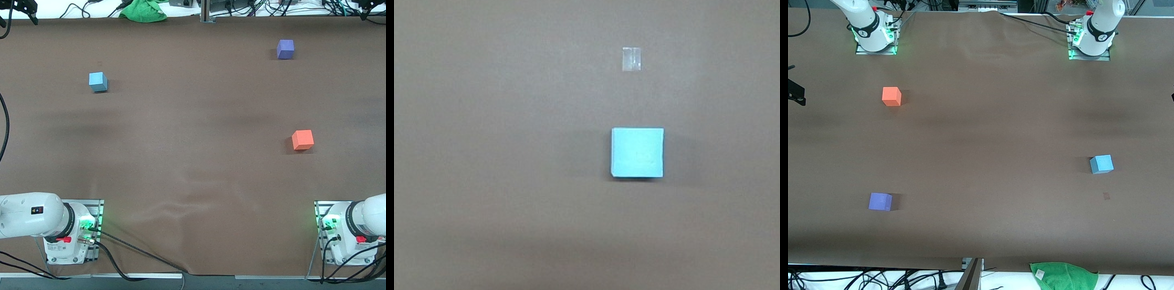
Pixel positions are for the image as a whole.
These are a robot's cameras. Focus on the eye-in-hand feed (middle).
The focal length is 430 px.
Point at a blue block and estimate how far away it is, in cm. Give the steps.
Location: (636, 154)
Edges: (611, 153), (663, 153)
Span in the image = 663 - 611 = 52 px
Actual span ≈ 6.5 cm
Distance = focal length × actual span / span in the image = 430 × 6.5 / 52 = 53.8 cm
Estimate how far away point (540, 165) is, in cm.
59.1
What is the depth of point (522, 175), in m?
0.594
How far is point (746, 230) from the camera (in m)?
0.596
